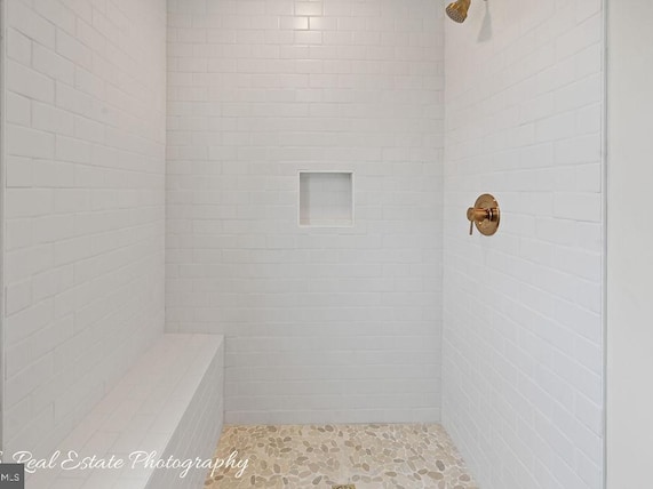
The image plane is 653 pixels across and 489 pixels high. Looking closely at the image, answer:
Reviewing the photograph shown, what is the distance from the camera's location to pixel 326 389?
247 cm

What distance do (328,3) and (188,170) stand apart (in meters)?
1.18

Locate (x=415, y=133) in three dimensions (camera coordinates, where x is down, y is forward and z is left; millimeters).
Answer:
(-611, 2439, -487)

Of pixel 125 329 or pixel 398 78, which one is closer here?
pixel 125 329

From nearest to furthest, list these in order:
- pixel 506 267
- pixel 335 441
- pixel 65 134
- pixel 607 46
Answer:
pixel 607 46
pixel 65 134
pixel 506 267
pixel 335 441

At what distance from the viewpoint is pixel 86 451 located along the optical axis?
4.29 feet

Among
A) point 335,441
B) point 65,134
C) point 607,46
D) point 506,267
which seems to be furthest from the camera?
point 335,441

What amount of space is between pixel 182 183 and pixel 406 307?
4.63 feet

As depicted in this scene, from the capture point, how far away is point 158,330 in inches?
91.6

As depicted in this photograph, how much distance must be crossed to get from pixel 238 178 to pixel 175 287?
27.2 inches

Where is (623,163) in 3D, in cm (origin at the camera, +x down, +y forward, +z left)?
(-20, 110, -72)

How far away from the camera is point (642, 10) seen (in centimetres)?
103

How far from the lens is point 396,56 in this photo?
2415 mm

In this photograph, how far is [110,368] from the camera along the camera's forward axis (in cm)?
173

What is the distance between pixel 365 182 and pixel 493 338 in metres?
1.05

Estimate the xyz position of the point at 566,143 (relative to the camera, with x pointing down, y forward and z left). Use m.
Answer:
(-0.30, 1.32, -0.71)

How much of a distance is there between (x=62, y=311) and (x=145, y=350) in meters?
0.84

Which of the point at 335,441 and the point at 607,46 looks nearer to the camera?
the point at 607,46

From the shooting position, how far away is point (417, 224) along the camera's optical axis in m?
2.46

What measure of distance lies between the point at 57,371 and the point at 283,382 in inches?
52.0

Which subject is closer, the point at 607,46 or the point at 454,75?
the point at 607,46

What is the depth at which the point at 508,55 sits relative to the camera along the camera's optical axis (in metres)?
1.69

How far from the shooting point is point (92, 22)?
1.54 metres
